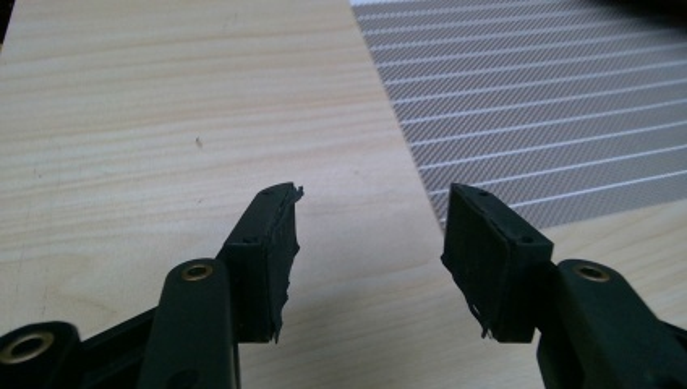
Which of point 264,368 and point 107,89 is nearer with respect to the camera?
point 264,368

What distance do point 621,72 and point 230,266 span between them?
8.98 inches

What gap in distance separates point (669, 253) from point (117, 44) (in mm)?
272

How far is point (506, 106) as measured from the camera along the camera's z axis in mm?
175

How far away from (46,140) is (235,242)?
134mm

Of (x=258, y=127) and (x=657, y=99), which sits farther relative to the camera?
(x=657, y=99)

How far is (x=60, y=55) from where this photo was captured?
17.3 cm

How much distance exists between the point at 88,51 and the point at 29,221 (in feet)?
0.30

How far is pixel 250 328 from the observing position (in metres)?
0.08

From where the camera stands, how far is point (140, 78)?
0.17 meters

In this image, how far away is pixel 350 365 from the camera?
119 mm

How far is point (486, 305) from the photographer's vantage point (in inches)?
3.16

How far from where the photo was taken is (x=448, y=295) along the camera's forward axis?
0.429ft

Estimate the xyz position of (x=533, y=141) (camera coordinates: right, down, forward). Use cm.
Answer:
(9.1, -2.5, 16.5)

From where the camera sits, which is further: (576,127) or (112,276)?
(576,127)

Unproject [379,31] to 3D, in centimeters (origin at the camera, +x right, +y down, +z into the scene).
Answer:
(2.1, -9.0, 19.4)

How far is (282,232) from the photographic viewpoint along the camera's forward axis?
0.09m
